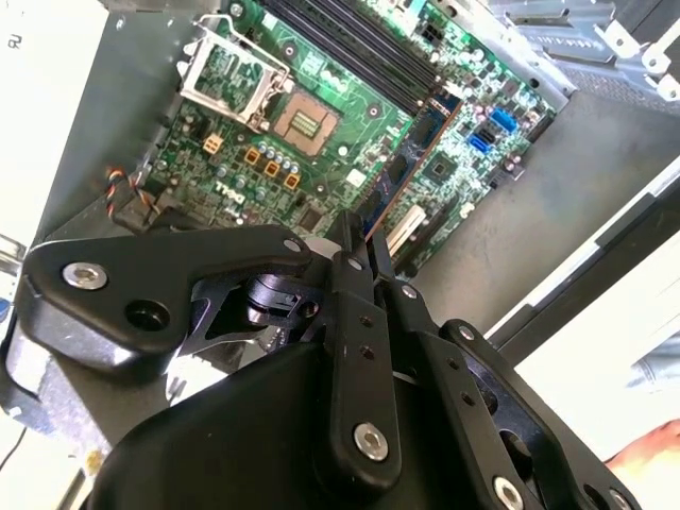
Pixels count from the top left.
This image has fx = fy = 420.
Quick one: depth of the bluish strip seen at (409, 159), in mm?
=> It's about 147 mm away.
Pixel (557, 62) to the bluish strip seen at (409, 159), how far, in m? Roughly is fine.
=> 0.21 m
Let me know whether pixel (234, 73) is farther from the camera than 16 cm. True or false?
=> true
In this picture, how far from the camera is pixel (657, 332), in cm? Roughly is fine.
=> About 50 cm.
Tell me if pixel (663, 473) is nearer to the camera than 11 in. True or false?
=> false
